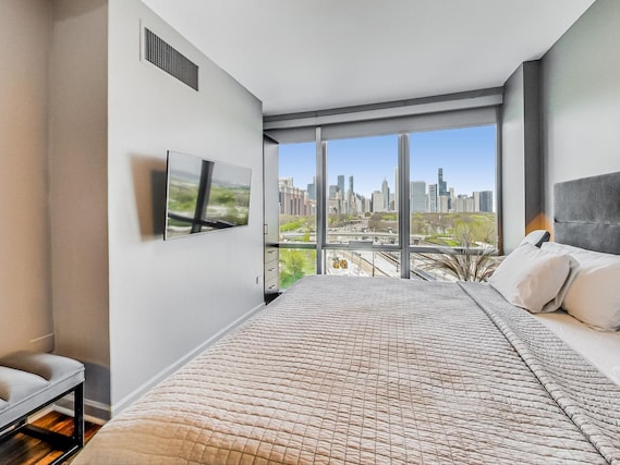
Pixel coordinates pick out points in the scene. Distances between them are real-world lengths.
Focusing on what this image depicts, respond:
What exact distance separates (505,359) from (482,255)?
2.36 meters

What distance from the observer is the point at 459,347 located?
45.0 inches

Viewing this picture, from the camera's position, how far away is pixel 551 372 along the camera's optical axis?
3.08 feet

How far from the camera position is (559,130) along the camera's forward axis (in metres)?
2.39

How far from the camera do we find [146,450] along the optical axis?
2.43 ft

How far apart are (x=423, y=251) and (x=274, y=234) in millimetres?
1943

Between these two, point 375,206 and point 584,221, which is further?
point 375,206

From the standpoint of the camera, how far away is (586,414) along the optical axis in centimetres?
74

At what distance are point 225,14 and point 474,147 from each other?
9.51ft

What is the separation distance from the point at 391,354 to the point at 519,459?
1.66ft

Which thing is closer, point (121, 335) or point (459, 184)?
point (121, 335)

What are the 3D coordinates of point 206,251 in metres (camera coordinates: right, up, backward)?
(-0.92, -0.17, -2.77)

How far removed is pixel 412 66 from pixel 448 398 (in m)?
2.85

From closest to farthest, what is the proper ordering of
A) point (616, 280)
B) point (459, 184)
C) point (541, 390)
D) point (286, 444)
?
point (286, 444), point (541, 390), point (616, 280), point (459, 184)

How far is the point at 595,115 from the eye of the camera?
1966 mm

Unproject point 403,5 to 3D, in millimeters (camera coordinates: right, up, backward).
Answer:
(624, 1502, -2009)

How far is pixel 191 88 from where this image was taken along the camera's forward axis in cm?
254

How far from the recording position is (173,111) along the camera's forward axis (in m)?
2.37

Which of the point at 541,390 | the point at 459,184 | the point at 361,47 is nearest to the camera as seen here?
the point at 541,390

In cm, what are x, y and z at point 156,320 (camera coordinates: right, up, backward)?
(-109, -63, -222)

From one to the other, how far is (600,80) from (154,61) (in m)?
2.98

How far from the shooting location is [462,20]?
2.14 m
